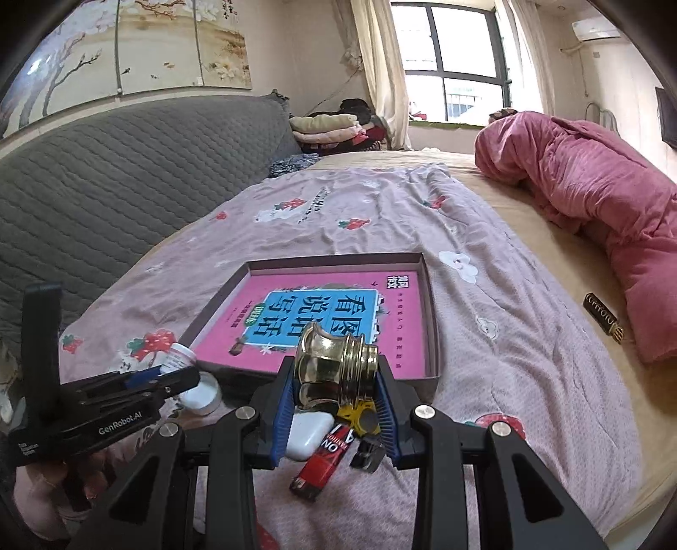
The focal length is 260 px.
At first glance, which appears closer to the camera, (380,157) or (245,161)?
(245,161)

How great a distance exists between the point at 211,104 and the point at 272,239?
0.991 metres

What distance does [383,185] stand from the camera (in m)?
0.759

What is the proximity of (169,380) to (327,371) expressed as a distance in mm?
145

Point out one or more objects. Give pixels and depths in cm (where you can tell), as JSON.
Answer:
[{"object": "red lighter", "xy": [326, 459], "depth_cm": 18.4}, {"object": "grey padded headboard", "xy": [106, 178]}, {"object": "white earbud case", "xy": [307, 434], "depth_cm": 20.4}, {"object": "brass fitting", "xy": [334, 370], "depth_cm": 10.4}, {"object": "small dark box", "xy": [603, 324]}]

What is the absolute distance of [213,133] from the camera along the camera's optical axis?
0.935 m

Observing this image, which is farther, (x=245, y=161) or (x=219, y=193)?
(x=245, y=161)

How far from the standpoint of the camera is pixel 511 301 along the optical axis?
11.69 inches

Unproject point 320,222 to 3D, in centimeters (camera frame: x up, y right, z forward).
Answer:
(17.7, -3.6, 60.5)

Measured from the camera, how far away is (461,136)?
2208 mm

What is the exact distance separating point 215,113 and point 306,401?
54.27 inches

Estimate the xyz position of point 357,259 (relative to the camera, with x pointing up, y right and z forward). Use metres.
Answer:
(0.058, 0.033, 0.402)

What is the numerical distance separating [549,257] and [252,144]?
1440mm

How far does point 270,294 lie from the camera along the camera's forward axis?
1.309 ft

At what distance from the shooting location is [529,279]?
33.7 centimetres

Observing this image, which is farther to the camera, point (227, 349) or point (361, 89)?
point (361, 89)

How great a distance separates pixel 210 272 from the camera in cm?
48.8

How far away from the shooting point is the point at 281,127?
1.495 metres
